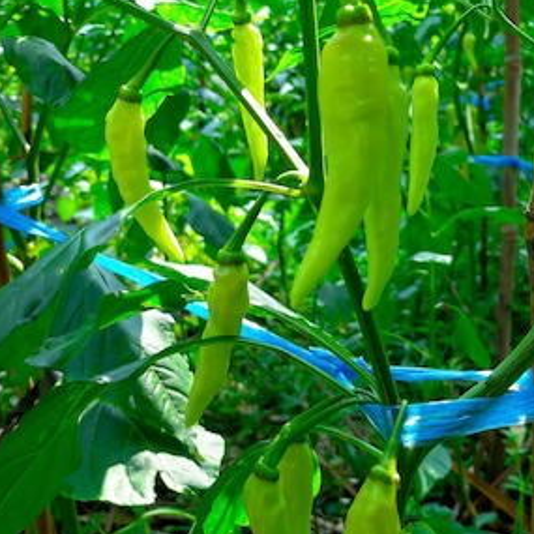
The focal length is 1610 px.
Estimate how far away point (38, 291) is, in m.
0.60
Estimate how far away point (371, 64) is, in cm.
51.0
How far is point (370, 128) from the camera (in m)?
0.51
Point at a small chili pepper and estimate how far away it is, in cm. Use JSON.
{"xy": [347, 139], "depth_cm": 51.2}
